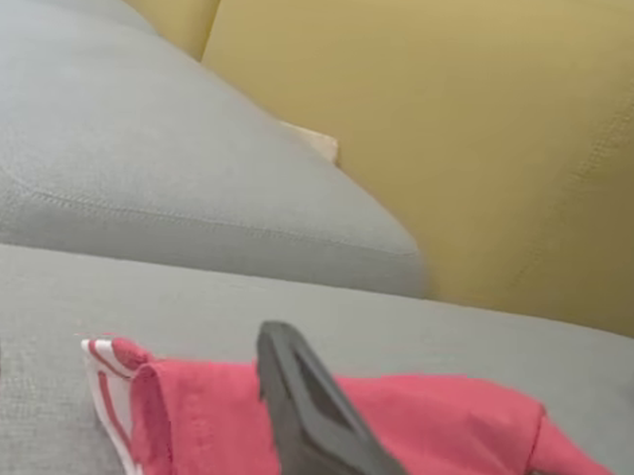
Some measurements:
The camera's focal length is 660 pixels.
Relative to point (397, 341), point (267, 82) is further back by 91.6cm.
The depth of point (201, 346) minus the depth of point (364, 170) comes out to -72.7cm.
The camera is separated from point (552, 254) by 85.6cm.
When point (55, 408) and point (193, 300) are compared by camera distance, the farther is point (193, 300).
